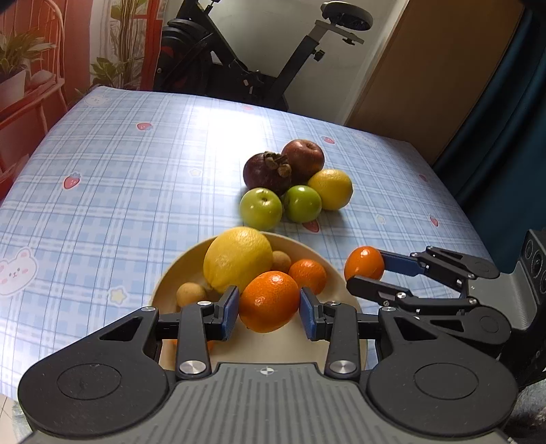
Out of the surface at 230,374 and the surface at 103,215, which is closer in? The surface at 230,374.
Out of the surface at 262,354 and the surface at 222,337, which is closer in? The surface at 222,337.
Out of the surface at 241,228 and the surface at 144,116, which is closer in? The surface at 241,228.
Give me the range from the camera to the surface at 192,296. 0.197 metres.
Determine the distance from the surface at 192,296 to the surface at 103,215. 0.150 metres.
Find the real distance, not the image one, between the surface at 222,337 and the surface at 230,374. 0.041 metres.
